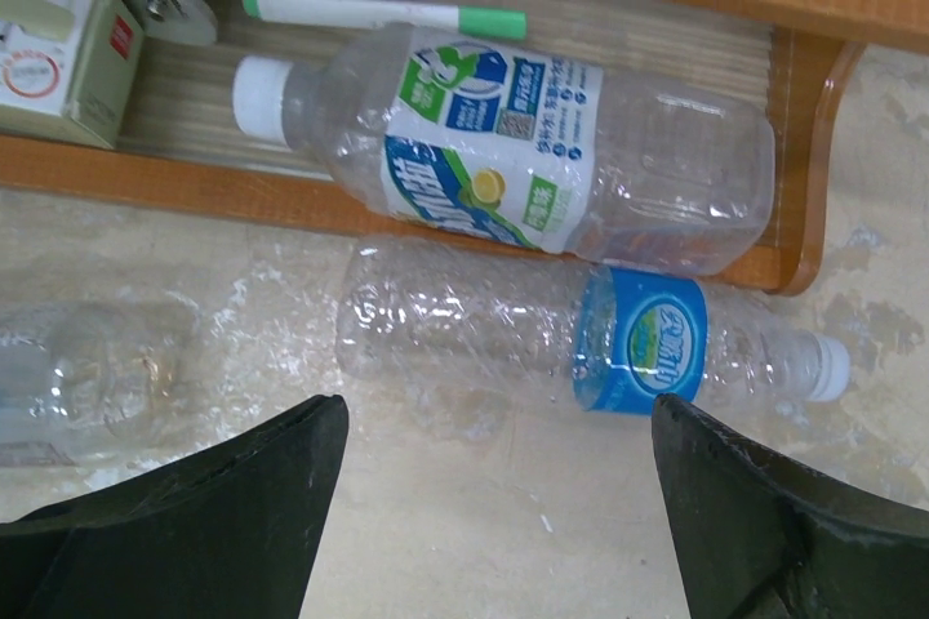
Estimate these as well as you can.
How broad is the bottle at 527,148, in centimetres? Roughly 6.7 cm.
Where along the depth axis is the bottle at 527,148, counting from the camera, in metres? Maybe 0.186 m.
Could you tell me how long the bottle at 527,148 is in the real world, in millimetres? Around 197 mm, longest side.
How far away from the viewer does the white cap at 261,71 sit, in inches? The white cap at 261,71 sits about 7.8 in away.
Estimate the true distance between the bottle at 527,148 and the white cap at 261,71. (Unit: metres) It comes to 0.102 m.
